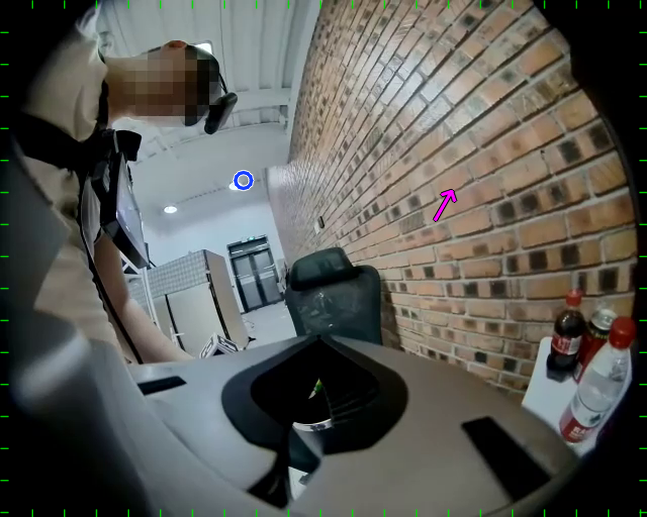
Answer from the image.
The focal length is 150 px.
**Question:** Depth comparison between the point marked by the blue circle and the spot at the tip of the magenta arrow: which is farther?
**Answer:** The point marked by the blue circle

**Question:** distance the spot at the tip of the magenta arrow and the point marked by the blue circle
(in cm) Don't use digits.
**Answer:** Six hundred ninety-nine centimetres

